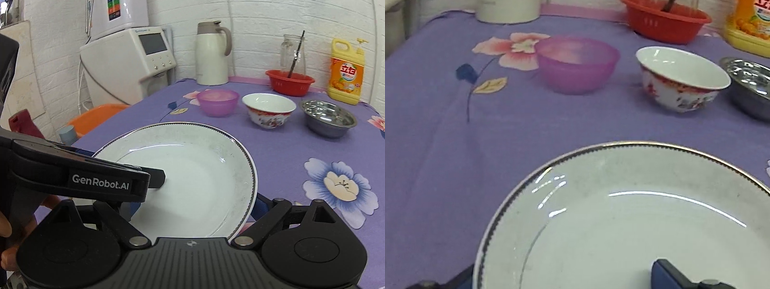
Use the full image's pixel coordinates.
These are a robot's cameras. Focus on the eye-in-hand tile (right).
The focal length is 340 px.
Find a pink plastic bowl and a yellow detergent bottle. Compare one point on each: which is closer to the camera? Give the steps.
Pink plastic bowl: at (578, 69), depth ≈ 33.7 cm
Yellow detergent bottle: at (763, 7), depth ≈ 57.6 cm
Compare the depths: 33.7 < 57.6
Closer: pink plastic bowl
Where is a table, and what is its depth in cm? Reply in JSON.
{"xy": [403, 173], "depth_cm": 24.4}
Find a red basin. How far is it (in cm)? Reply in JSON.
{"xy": [664, 24], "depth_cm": 54.1}
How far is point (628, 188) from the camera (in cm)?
18.1
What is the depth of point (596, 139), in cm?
30.9
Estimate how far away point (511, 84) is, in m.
0.373
